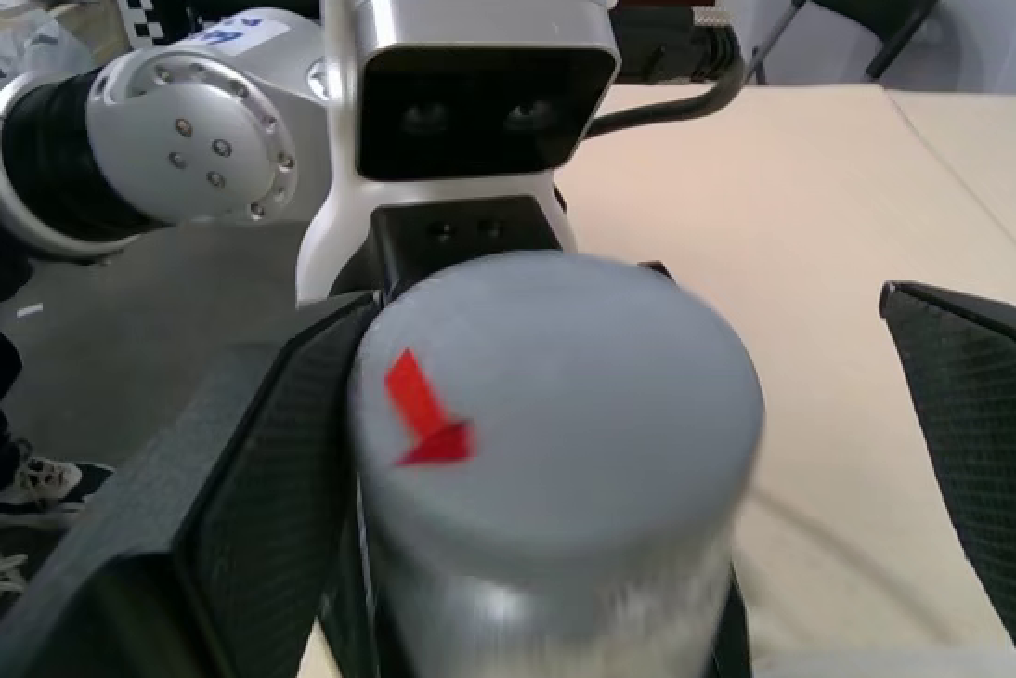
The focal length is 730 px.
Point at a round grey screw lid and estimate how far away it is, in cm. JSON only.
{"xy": [558, 391], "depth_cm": 7.8}
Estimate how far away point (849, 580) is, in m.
0.259
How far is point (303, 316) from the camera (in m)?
0.083
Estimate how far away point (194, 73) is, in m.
0.204
